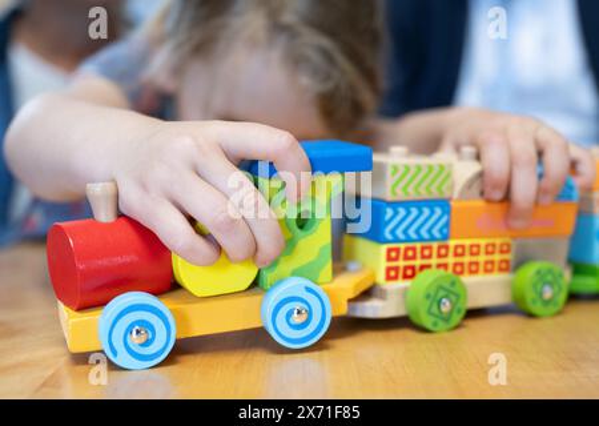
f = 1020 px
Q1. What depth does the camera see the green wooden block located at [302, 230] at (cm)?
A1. 44.2 centimeters

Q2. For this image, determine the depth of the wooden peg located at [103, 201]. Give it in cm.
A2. 42.4 centimeters

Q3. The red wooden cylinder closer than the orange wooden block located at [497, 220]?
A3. yep

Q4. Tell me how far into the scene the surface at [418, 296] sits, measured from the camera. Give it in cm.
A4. 45.5 centimeters

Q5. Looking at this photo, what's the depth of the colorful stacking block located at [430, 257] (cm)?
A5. 47.3 centimeters

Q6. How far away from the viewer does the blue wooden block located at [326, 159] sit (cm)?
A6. 42.7 centimeters

